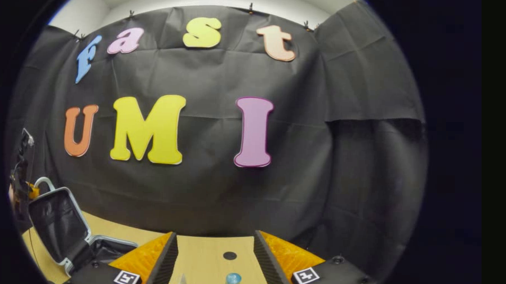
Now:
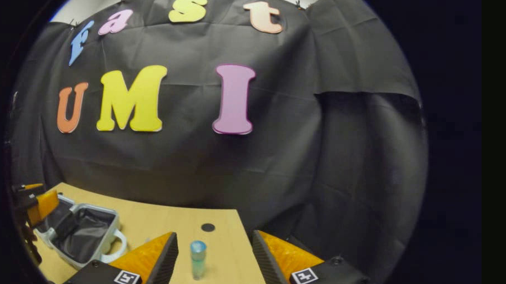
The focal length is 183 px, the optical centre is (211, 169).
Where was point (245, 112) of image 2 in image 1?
[264, 145]
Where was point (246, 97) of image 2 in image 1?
[265, 130]
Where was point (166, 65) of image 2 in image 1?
[184, 95]
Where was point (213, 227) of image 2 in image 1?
[234, 255]
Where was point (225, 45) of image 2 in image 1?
[241, 75]
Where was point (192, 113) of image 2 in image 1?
[212, 146]
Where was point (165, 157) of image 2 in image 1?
[184, 188]
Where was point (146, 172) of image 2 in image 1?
[165, 203]
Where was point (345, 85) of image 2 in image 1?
[355, 112]
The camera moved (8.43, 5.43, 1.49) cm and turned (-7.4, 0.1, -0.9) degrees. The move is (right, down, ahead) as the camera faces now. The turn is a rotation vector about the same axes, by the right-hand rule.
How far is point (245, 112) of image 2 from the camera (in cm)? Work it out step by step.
Same point in image 1: (264, 145)
Lens distortion: too large to triangulate
Estimated depth: about 74.5 cm
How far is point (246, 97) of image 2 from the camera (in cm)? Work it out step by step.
Same point in image 1: (265, 130)
Lens distortion: too large to triangulate
Estimated depth: about 72.6 cm
